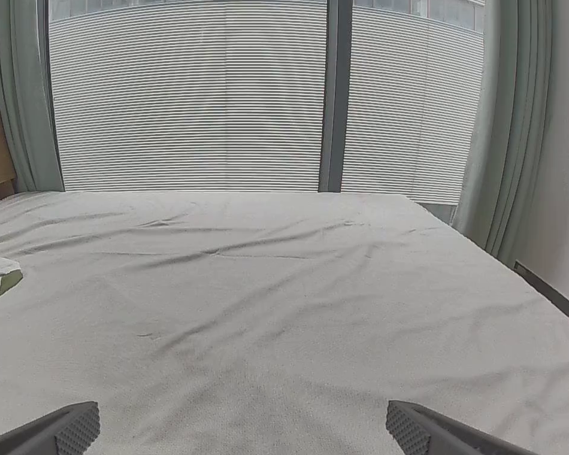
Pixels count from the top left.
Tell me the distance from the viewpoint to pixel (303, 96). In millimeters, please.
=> 1442 millimeters
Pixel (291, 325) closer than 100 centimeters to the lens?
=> yep
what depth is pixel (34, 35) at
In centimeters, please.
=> 101.0 centimeters
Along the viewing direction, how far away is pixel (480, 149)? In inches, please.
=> 54.2 inches
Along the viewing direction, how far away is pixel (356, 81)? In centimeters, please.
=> 134.9 centimeters
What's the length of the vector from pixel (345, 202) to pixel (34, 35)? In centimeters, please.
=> 160.2 centimeters
